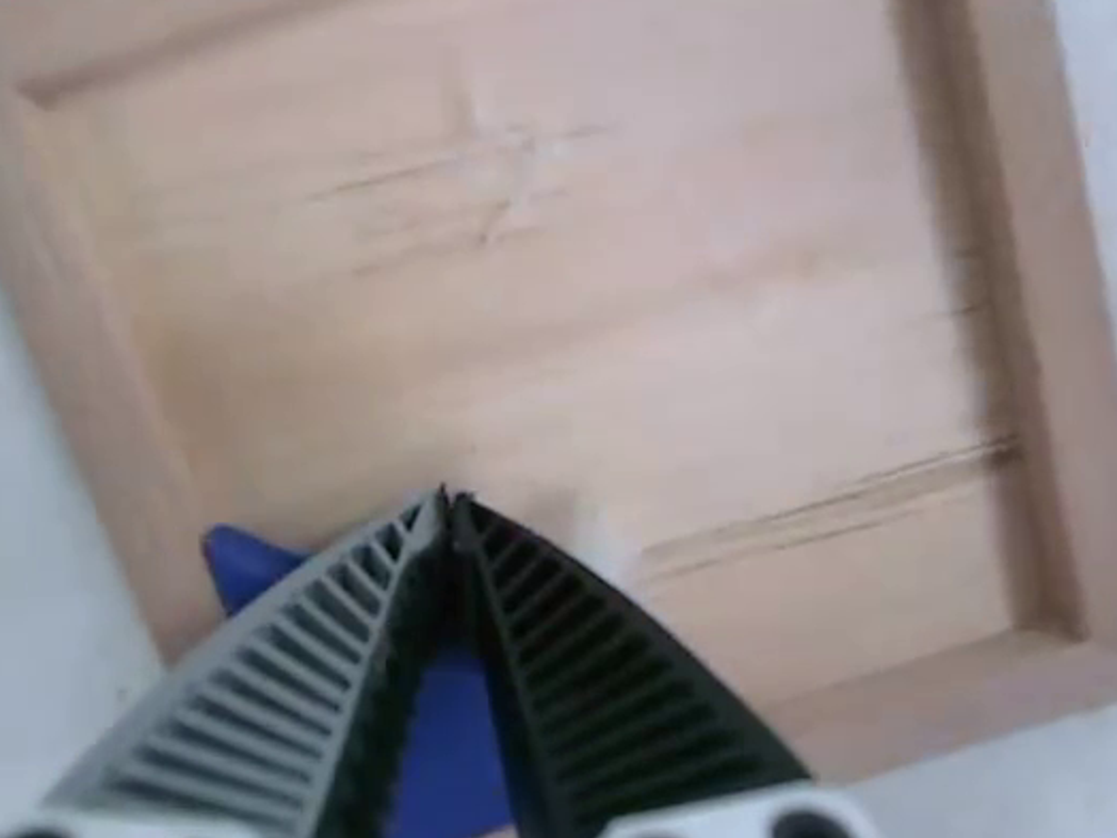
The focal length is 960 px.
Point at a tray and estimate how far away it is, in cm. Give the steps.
Pixel: (56, 265)
Endpoints: (62, 425), (1089, 224)
Size in the image = sqrt((1089 - 62)**2 + (425 - 224)**2) = 1046 px
True size ~ 12.6 cm
Depth = focal length * true size / size in the image = 960 * 12.6 / 1046 = 11.6 cm
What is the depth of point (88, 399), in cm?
11.7
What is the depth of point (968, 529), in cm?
12.4
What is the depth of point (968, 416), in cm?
12.1
